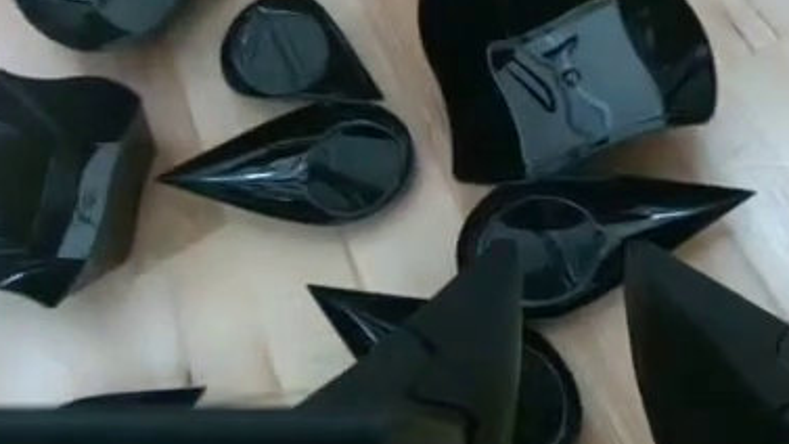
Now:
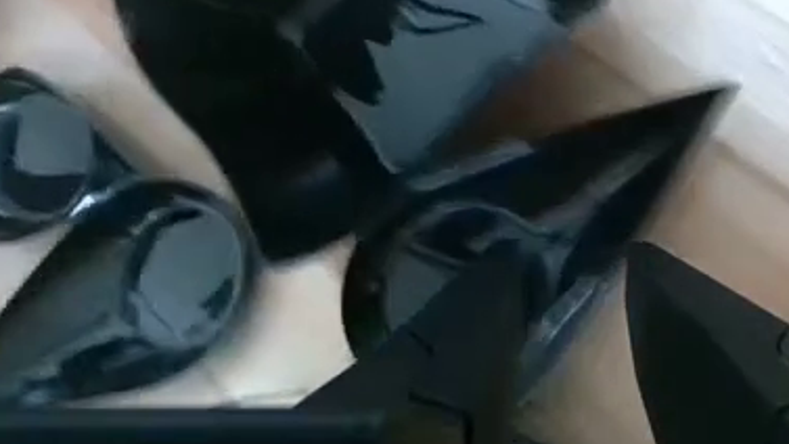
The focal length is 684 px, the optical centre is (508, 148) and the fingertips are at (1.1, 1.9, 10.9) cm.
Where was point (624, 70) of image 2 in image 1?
[689, 163]
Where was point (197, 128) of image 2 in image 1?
[440, 85]
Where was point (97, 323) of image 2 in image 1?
[286, 174]
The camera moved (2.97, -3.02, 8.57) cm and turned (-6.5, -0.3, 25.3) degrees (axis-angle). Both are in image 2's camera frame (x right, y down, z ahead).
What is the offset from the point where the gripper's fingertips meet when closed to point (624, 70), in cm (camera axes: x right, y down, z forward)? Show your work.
In image 1: (689, 163)
Lens distortion: small
Without the rotation = (689, 163) rotated by (6.5, 0.3, -25.3) degrees = (667, 7)
Parallax in y = 7 − 70 = -63 px
Pixels from centre = 7 − 148 = -141 px
Depth = (focal length × move down − pixels from centre × move ahead) ÷ parallax = (684 × (-3.02) − (-141) × 8.57) ÷ (-63) = (-2065.68 − (-1208.37)) ÷ (-63) = -857.31 ÷ (-63) = 13.6 cm
Right of the camera = (x − centre x) × depth ÷ focal length = (624 − 508) × 13.6 ÷ 684 = 2.3 cm
Down from the camera = (y − centre y) × depth ÷ focal length = (70 − 148) × 13.6 ÷ 684 = -1.6 cm
From the fingertips = (right, down, depth) − fingertips = (2.3, -1.6, 13.6) − (1.1, 1.9, 10.9) = (1.2, -3.5, 2.7) cm
Between the fingers? no
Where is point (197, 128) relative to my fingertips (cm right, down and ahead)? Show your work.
In image 1: (440, 85)
Lens distortion: small
Without the rotation = (440, 85) rotated by (6.5, 0.3, -25.3) degrees = (405, 43)
Parallax in x = 405 − 197 = 208 px
Pixels from centre = 405 − 508 = -103 px
Depth = (focal length × move right − pixels from centre × move ahead) ÷ parallax = (684 × 2.97 − (-103) × 8.57) ÷ 208 = (2031.48 − (-882.71)) ÷ 208 = 2914.19 ÷ 208 = 14.0 cm
Right of the camera = (x − centre x) × depth ÷ focal length = (197 − 508) × 14.0 ÷ 684 = -6.4 cm
Down from the camera = (y − centre y) × depth ÷ focal length = (128 − 148) × 14.0 ÷ 684 = -0.4 cm
From the fingertips = (right, down, depth) − fingertips = (-6.4, -0.4, 14.0) − (1.1, 1.9, 10.9) = (-7.5, -2.3, 3.1) cm
Between the fingers? no
